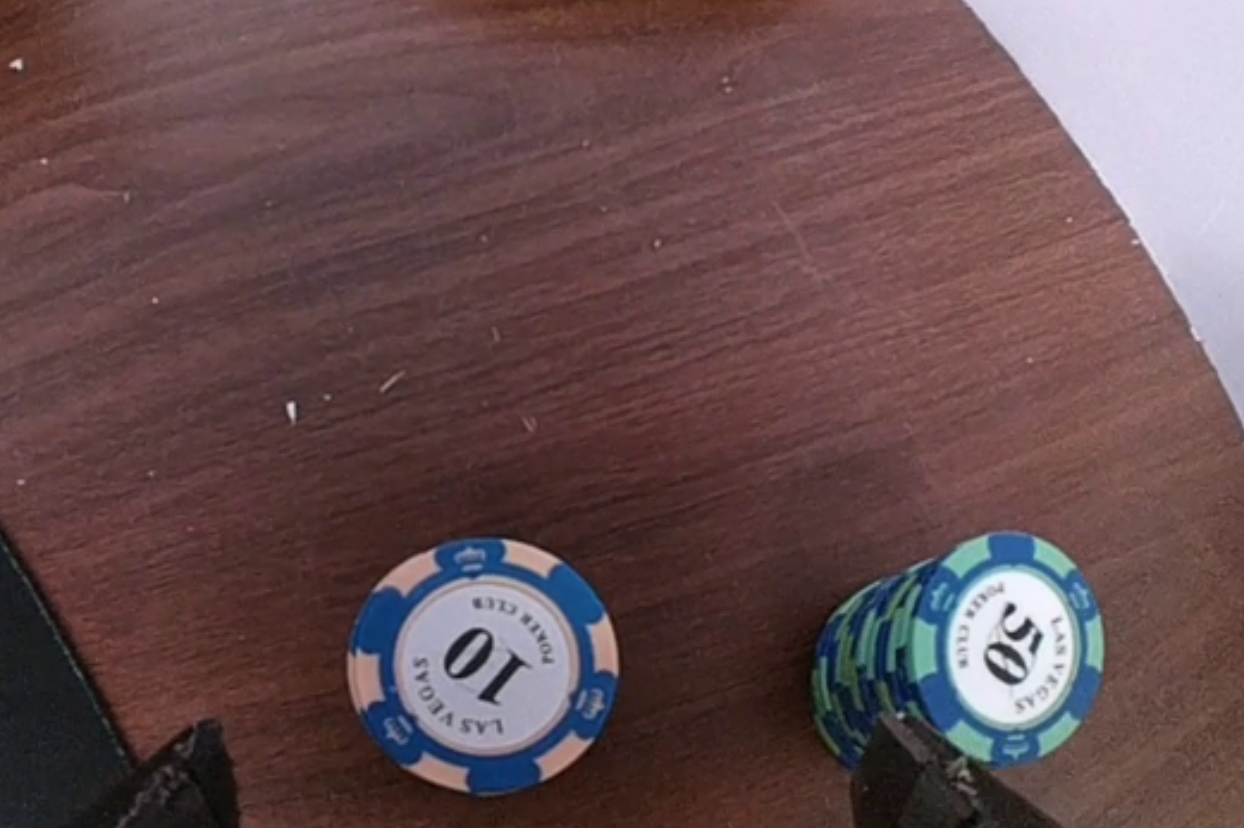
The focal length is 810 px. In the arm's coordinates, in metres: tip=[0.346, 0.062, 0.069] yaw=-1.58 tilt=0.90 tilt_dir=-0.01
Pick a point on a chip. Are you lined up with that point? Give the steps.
Chip: pixel (485, 659)
Spot straight below the gripper: (554, 773)
Offset right in the image ≈ -0.010 m
Offset up in the image ≈ 0.018 m
Image right, in the arm's axes = (cos(yaw), sin(yaw)) = (cos(-1.58), sin(-1.58)) = (-0.009, -1.000)
Image up, in the arm's axes = (-sin(yaw), cos(yaw)) = (1.000, -0.009)
Move = offset right * image right + offset up * image up = -0.010 * (-0.009, -1.000) + 0.018 * (1.000, -0.009) = (0.018, 0.010) m
New position = tip + move = (0.346, 0.062) + (0.018, 0.010) = (0.364, 0.072) m
Distance to move = sqrt(0.018^2 + 0.010^2) = 0.021 m
Lined up (within 0.02 m)? 0.021 >= 0.02, so no
